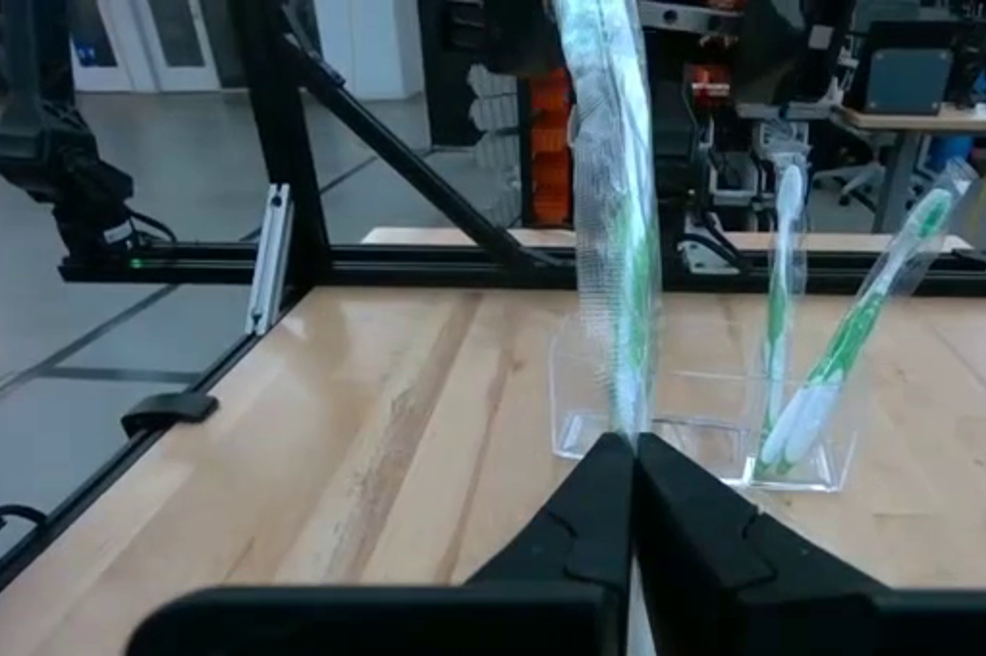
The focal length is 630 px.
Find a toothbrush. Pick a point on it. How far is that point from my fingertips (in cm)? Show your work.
Where the fingertips would meet: at (626, 457), depth ≈ 10.9 cm
Toothbrush: at (801, 423), depth ≈ 36.1 cm
Forward = object depth - fingertip depth = 36.1 - 10.9 = 25.2 cm
Right of the fingertips ≈ 12.6 cm
Down from the fingertips ≈ 2.3 cm
Distance = sqrt(forward^2 + right^2 + down^2) = sqrt(25.2^2 + 12.6^2 + 2.3^2) = 28.3 cm
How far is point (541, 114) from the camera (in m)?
2.396
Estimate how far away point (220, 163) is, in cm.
364.7
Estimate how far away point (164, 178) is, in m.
3.381
